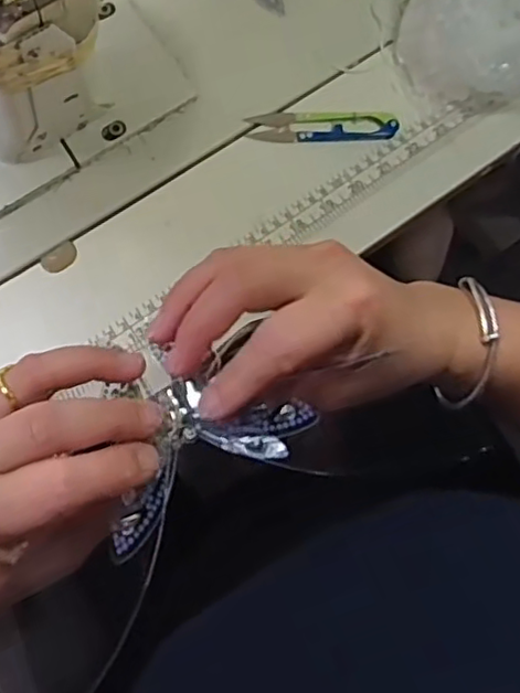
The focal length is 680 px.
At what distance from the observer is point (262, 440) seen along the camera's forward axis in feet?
0.997

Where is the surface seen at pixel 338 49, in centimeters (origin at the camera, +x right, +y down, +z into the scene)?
(6.0, -21.9, 47.8)

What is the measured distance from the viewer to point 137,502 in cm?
28.7

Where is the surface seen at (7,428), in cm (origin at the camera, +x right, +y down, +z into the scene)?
(-9.5, 2.9, 25.9)

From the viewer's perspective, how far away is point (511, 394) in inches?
14.75

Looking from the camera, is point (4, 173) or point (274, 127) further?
point (274, 127)

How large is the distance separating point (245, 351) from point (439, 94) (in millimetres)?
298

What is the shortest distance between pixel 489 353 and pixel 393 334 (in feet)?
0.217

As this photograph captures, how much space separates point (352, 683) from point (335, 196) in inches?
10.96

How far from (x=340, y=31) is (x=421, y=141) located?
0.101 meters

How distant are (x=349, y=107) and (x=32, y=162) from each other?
0.226 meters

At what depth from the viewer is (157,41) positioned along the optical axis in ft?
1.469

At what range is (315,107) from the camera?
1.531 ft

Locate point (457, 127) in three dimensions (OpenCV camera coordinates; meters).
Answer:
(0.139, -0.157, 0.483)

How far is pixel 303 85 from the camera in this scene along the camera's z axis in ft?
1.549

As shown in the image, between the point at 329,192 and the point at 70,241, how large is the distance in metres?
0.179

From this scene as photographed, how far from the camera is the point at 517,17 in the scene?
477 mm

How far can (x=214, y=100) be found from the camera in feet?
1.498

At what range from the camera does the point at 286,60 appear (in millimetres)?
469
